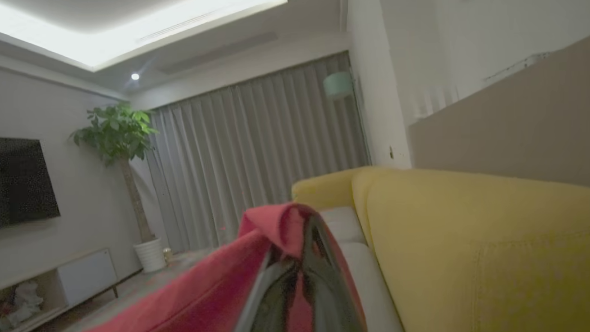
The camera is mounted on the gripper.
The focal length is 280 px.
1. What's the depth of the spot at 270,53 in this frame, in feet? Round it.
12 ft
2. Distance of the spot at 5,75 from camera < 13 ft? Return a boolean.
true
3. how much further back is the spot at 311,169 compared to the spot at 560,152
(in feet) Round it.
10 ft
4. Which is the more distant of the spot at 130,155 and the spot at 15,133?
the spot at 130,155
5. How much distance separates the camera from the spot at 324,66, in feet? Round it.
12 ft
